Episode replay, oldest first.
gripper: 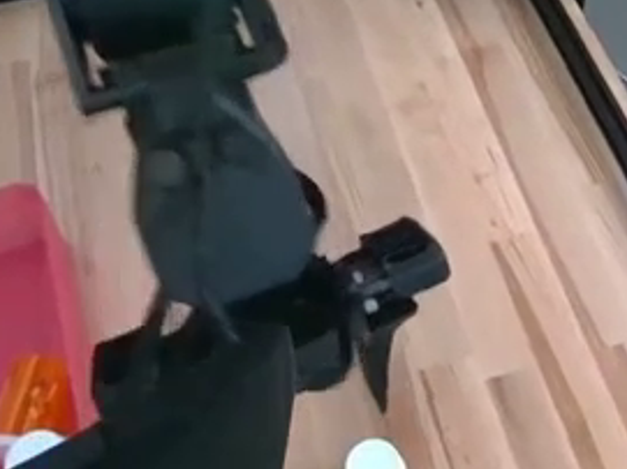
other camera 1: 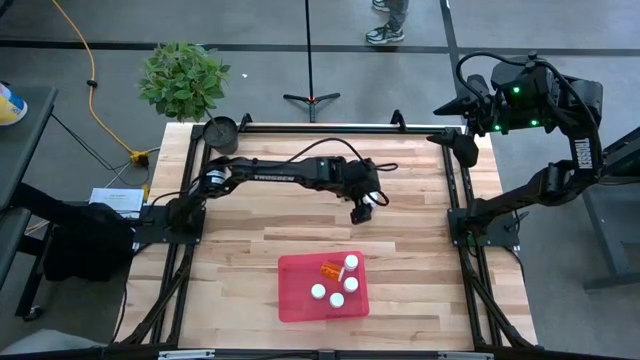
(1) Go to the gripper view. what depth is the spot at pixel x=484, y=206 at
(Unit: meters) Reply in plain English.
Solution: Its depth is about 0.638m.
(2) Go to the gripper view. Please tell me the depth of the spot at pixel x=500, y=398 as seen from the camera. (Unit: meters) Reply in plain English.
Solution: 0.555m, roughly.
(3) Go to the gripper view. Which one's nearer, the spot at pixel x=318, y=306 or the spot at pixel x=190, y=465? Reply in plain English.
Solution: Going with the spot at pixel x=190, y=465.
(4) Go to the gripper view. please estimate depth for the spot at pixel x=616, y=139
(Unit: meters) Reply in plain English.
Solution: The spot at pixel x=616, y=139 sits about 0.647m away.
